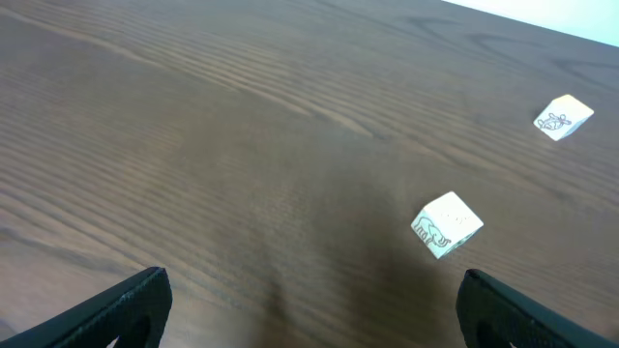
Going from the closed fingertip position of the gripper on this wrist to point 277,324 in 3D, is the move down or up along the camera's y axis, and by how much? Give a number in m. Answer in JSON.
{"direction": "down", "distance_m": 0.055}

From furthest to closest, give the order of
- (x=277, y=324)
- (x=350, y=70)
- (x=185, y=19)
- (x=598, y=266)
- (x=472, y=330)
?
(x=185, y=19) > (x=350, y=70) > (x=598, y=266) > (x=277, y=324) > (x=472, y=330)

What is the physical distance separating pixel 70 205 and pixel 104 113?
9.2 cm

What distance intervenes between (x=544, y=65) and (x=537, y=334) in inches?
18.05

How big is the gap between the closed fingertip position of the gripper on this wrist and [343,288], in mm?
116

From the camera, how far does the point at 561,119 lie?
302 millimetres

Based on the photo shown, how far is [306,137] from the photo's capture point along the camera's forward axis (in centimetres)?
27.8

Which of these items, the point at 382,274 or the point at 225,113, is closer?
the point at 382,274

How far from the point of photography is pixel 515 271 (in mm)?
222

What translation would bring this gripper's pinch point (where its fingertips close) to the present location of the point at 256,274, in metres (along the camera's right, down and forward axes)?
(-0.034, 0.030, 0.107)

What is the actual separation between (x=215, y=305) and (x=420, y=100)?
272 mm

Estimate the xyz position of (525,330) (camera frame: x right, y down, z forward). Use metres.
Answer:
(0.046, 0.033, 0.066)

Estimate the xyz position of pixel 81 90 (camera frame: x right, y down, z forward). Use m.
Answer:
(-0.210, -0.077, 0.283)

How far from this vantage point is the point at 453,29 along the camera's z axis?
0.433 meters

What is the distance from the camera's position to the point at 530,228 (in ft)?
0.808

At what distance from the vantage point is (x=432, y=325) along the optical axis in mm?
194

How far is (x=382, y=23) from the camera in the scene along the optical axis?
1.380 ft

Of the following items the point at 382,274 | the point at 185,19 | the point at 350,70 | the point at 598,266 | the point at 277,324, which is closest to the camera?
the point at 277,324

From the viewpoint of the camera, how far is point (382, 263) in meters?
0.215

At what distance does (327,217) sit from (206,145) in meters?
0.117

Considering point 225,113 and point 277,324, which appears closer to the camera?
point 277,324

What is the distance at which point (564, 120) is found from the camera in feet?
0.987

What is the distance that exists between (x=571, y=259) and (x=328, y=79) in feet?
0.857

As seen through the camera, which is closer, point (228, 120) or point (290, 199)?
point (290, 199)

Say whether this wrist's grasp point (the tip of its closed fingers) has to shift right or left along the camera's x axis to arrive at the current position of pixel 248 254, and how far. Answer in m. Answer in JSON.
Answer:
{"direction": "left", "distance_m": 0.041}

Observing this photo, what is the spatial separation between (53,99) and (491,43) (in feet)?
1.658

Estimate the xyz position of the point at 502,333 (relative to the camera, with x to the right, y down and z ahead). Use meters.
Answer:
(0.046, 0.038, 0.075)
